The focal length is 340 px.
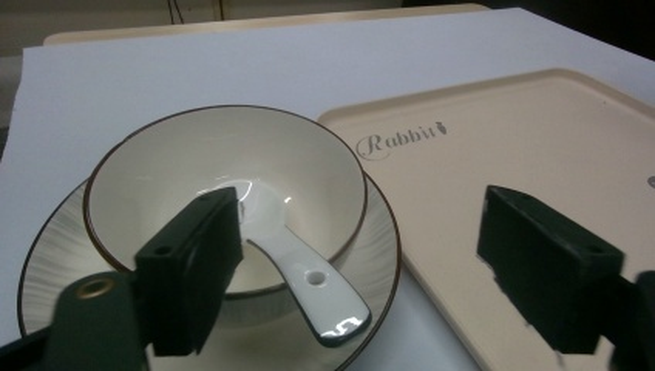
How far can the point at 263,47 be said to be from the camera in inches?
16.03

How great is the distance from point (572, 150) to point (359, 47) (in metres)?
0.27

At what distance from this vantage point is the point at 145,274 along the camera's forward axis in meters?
0.06

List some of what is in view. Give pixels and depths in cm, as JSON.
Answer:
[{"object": "plate", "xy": [47, 262], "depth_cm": 15.3}, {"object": "white spoon", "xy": [305, 274], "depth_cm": 11.0}, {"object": "cream bowl", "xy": [309, 166], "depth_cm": 18.4}]

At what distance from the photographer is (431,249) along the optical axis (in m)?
0.21

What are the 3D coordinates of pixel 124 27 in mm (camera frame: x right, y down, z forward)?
(-735, -575, 1208)

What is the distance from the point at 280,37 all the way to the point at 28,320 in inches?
15.30

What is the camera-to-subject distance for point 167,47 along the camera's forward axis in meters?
0.38

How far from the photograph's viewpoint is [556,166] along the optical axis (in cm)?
29.0

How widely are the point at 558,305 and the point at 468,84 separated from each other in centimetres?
34.1

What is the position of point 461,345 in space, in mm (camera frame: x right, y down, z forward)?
(71, 84, 175)

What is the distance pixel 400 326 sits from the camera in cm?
17.9

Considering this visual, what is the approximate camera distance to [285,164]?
0.19 metres

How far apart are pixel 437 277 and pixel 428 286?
14 mm

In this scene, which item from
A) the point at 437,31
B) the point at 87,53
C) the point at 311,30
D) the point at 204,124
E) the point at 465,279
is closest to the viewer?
the point at 204,124

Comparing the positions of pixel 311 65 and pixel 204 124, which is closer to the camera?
pixel 204 124

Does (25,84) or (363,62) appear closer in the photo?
(25,84)

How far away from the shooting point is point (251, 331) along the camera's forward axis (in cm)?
16.4
